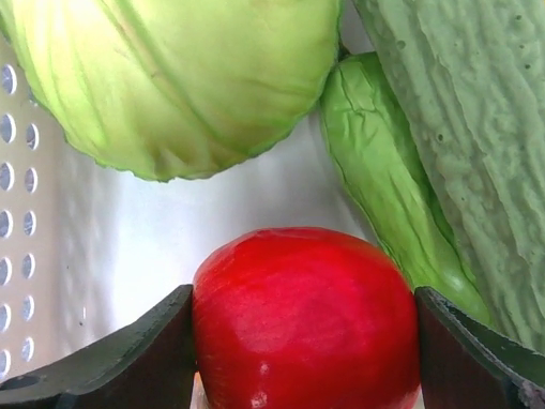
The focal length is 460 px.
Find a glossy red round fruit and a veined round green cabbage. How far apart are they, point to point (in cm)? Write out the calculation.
Glossy red round fruit: at (305, 316), depth ≈ 11.4 cm
Veined round green cabbage: at (176, 71), depth ≈ 11.4 cm
Gap in the image plane ≈ 6.9 cm
Depth gap = 11.4 − 11.4 = 0.0 cm
Distance = √(gap in the image plane² + depth gap²) = √(6.9² + 0.0²) = 6.9 cm
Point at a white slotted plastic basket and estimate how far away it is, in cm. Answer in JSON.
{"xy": [31, 244], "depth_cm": 16.0}
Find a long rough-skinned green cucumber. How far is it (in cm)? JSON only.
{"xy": [519, 166], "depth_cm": 12.1}
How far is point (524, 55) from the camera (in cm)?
12.0
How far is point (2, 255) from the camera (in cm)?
14.3
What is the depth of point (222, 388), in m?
0.115
